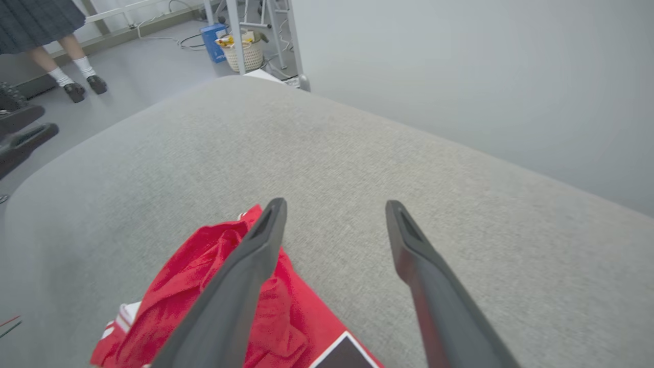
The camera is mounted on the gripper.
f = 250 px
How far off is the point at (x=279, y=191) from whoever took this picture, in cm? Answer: 29.5 centimetres
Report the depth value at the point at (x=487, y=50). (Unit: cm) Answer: 42.2 centimetres
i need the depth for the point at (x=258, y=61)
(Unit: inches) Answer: 60.2 inches
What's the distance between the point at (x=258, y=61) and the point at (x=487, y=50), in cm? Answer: 140.3 centimetres
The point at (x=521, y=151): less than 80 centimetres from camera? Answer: yes
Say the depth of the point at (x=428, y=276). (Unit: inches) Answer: 2.8 inches
